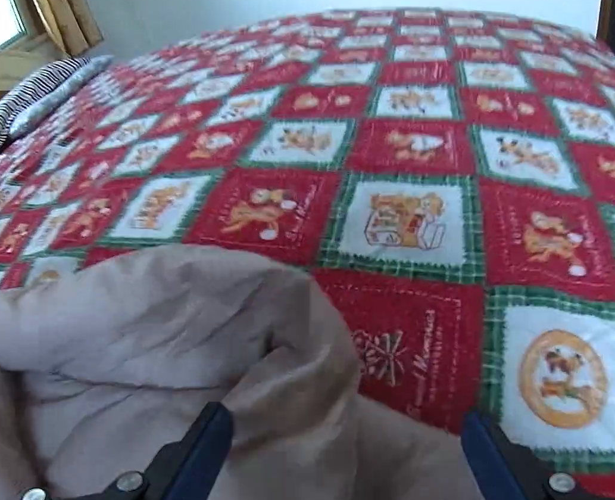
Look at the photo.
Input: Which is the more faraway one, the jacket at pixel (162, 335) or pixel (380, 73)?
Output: Pixel (380, 73)
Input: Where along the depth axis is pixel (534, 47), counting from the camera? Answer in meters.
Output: 0.448 meters
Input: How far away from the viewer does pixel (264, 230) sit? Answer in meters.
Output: 0.235 meters
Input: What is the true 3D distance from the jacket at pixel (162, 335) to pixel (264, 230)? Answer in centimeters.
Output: 10.8 centimeters
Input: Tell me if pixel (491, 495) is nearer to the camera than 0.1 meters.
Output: Yes
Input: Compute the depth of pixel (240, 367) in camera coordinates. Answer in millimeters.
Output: 146 millimeters
